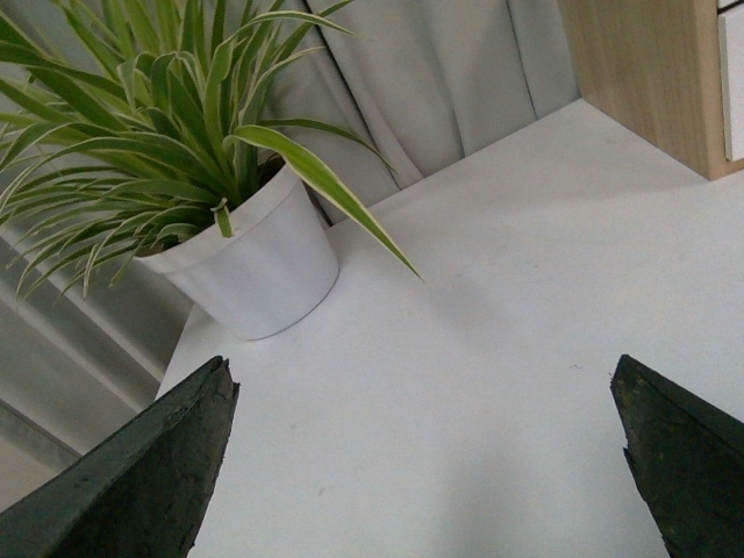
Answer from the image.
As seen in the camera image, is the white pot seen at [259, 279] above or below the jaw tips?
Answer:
Above.
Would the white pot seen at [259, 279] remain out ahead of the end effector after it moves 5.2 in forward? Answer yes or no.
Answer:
Yes.
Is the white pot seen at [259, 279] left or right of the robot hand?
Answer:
left
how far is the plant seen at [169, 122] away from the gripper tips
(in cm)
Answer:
30.2
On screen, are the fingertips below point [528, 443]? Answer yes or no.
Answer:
No.
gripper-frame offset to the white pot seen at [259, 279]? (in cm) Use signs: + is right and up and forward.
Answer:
[-11.1, -13.9, 28.8]
